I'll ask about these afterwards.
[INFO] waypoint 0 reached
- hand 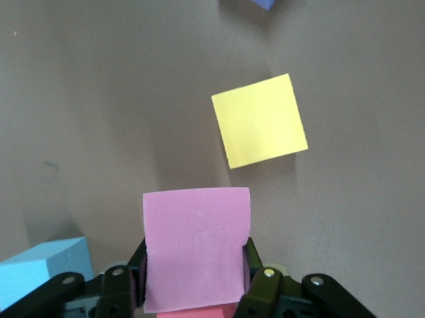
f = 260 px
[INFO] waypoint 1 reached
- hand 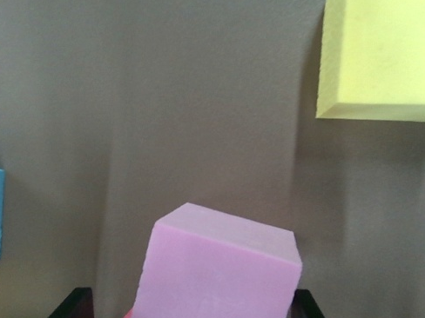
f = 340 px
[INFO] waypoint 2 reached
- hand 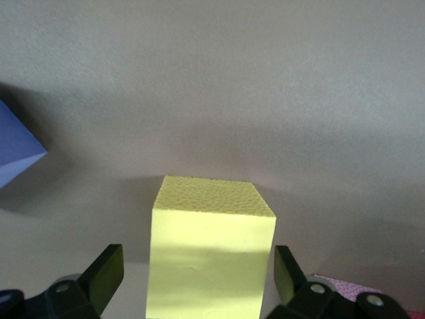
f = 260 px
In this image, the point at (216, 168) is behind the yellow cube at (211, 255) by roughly 5.3cm.
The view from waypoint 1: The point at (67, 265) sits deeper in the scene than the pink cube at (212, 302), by 7.9cm.
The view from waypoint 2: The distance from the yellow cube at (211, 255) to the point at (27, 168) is 13.6cm.
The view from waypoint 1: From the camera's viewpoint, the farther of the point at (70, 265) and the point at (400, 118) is the point at (70, 265).
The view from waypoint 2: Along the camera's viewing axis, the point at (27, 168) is 16.9cm out.
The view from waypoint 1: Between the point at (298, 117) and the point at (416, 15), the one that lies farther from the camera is the point at (298, 117).
